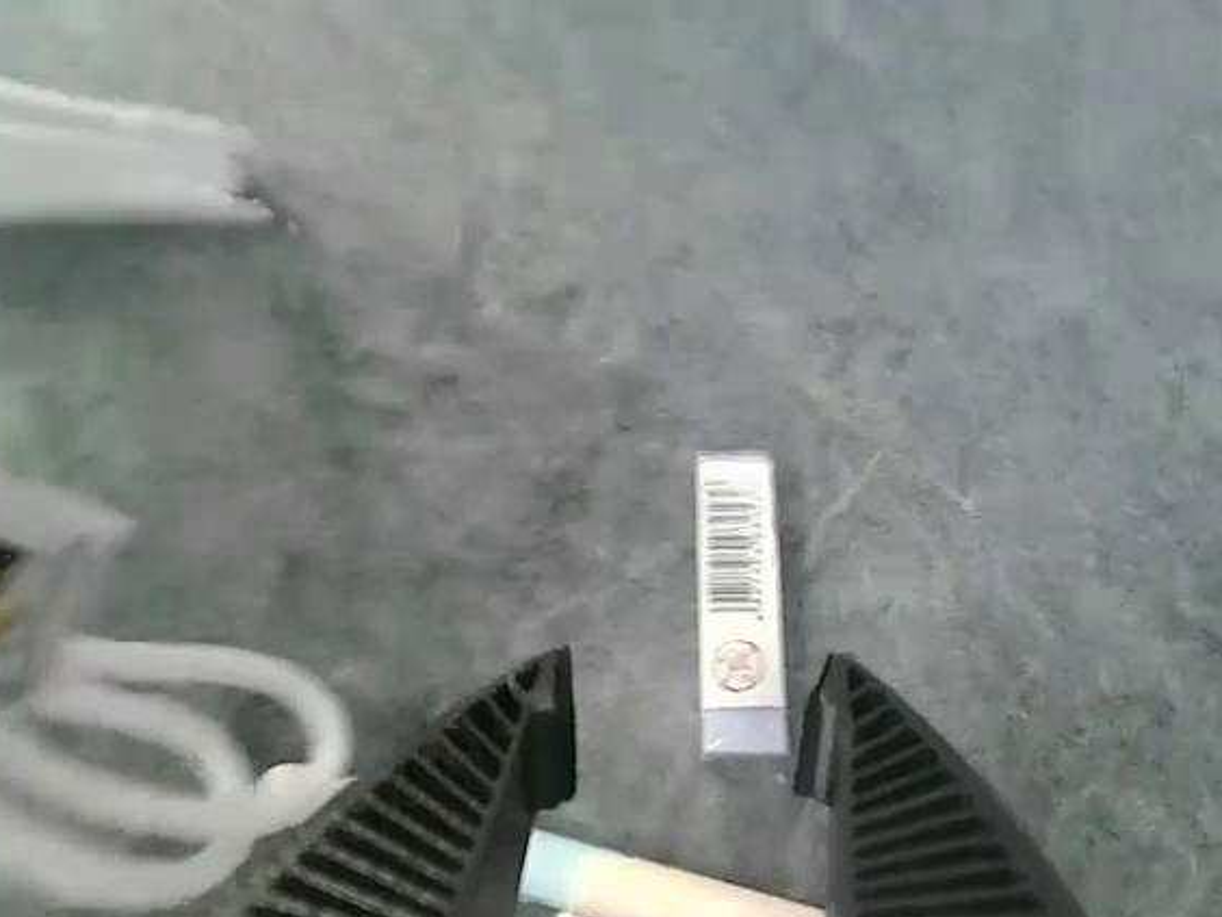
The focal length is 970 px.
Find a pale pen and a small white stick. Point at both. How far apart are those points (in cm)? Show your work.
Pale pen: at (679, 907), depth: about 18.2 cm
Small white stick: at (737, 610), depth: about 20.2 cm
Offset across the image: about 5.5 cm
Depth offset = 20.2 - 18.2 = 2.0 cm
Straight-line distance = sqrt(offset across the image^2 + depth offset^2) = sqrt(5.5^2 + 2.0^2) = 5.9 cm
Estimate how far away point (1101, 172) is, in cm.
24.2
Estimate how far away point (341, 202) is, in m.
0.243
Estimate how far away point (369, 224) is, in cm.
24.1
